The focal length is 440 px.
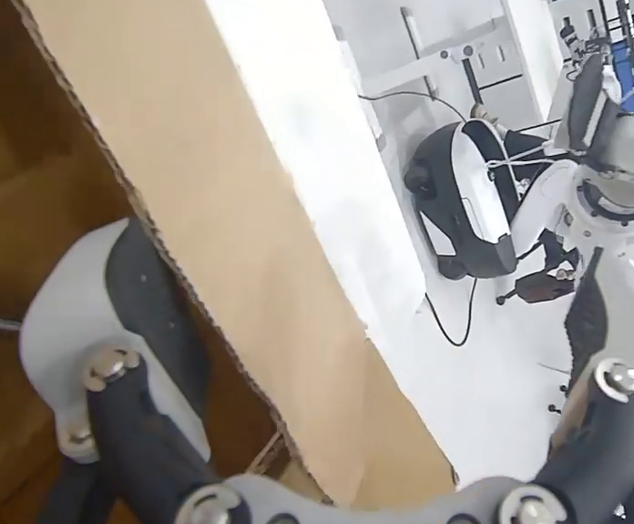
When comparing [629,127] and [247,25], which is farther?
[247,25]

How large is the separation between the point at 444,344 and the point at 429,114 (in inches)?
45.08

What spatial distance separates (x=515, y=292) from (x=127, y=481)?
266.2 cm

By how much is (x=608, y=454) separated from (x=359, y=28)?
2046mm

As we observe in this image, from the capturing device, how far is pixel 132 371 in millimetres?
81

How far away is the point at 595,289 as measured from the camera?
0.10 metres

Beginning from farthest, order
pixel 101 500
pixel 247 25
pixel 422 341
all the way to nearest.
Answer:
pixel 422 341 → pixel 247 25 → pixel 101 500

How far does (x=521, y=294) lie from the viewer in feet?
7.66

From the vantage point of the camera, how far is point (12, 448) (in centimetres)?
25.5

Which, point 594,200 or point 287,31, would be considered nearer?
point 594,200

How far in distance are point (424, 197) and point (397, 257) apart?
1309mm

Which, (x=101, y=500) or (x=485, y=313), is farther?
(x=485, y=313)

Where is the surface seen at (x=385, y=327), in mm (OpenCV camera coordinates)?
(91, 86, 572)

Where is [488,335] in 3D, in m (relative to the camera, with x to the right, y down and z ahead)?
(0.968, 0.420, 2.395)

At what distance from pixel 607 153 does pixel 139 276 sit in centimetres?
30.7

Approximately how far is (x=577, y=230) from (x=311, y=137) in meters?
0.30

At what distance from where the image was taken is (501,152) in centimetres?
197.1

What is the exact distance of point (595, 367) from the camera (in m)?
0.08

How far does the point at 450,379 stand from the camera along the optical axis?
1.99 metres

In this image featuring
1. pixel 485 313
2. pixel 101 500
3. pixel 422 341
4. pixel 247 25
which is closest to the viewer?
pixel 101 500

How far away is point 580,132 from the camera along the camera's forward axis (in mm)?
258

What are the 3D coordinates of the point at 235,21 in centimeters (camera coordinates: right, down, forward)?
(-8.2, -23.8, 42.3)

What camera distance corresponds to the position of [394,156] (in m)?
1.85
